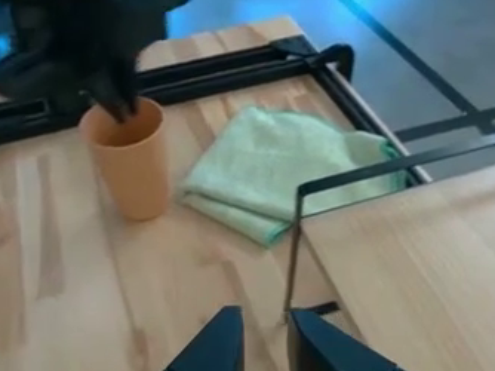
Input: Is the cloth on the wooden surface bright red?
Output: No, it's pale green.
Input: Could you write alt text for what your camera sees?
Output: An orange cup and a green cloth sit on a wooden tabletop beside a black metal-framed wooden stand.
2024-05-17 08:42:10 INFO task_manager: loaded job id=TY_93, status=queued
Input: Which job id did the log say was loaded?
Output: TY_93
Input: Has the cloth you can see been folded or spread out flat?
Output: It's folded.
Input: How far in the gripper's pointing direction does the small light-orange cup at x=129, y=156 lie beyond the fingertips? Give it in cm.
Output: 38.5
Input: In image terms, is the small light-orange cup at x=129, y=156 left of the end effector? Return a boolean.
Output: True
